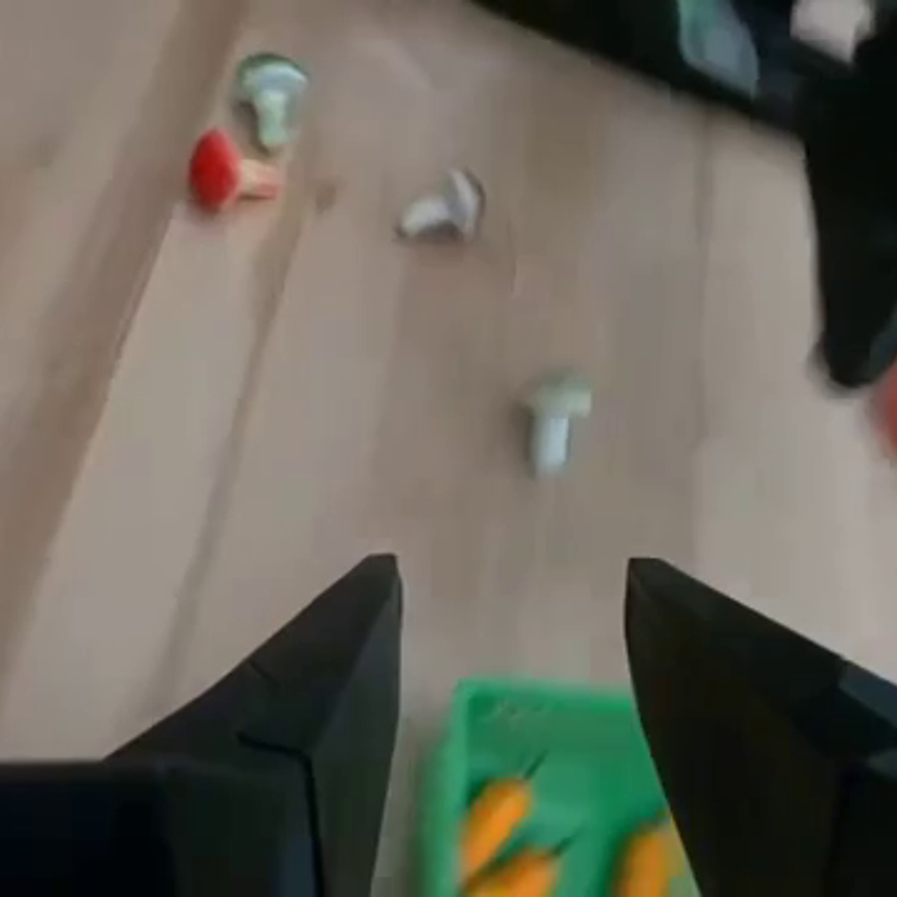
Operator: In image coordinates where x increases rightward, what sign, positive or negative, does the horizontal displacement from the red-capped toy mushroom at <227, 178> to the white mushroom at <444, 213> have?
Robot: positive
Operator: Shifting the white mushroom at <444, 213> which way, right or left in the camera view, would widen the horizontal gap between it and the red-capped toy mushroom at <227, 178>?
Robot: right
